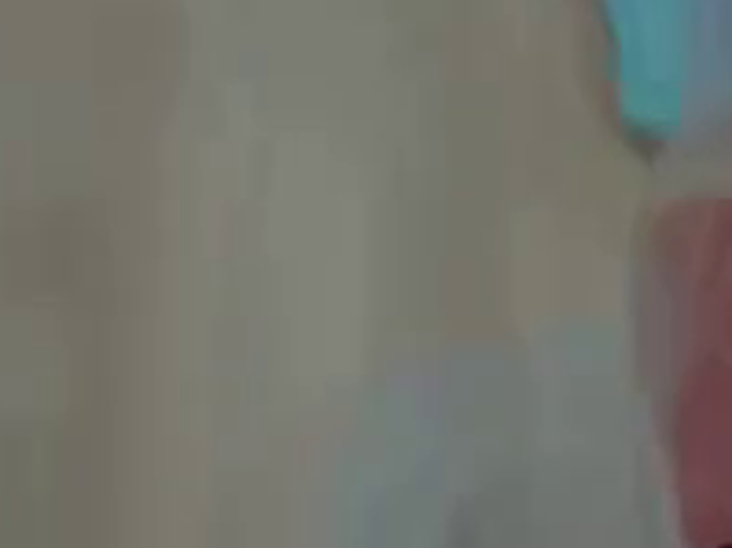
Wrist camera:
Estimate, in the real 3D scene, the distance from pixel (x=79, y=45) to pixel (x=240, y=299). 10.7 centimeters.
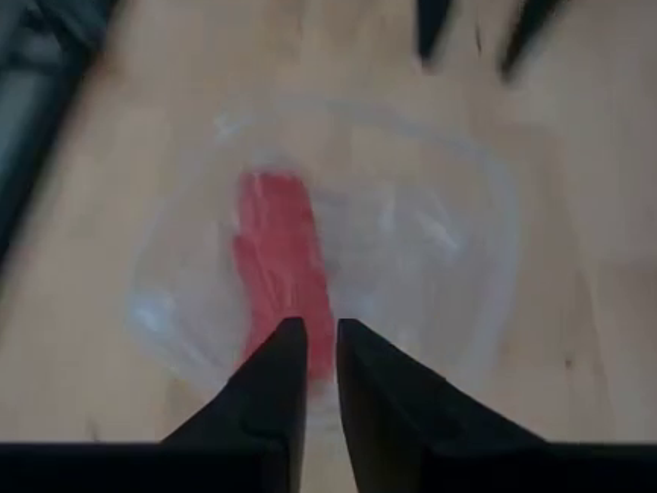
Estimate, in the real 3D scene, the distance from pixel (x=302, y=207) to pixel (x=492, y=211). 11.1 centimeters.
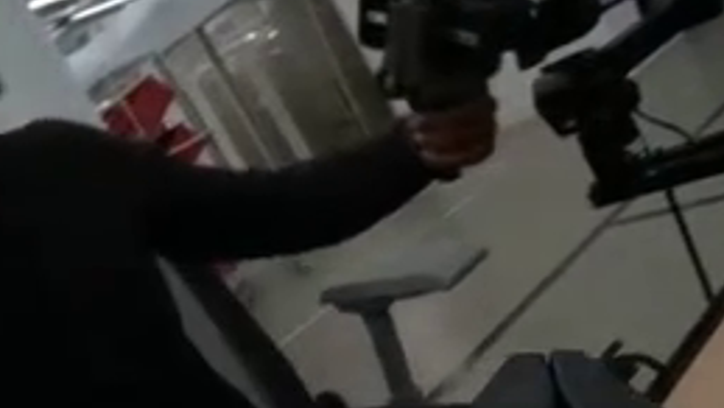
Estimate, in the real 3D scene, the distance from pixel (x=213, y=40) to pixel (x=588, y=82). 404.0 centimeters.
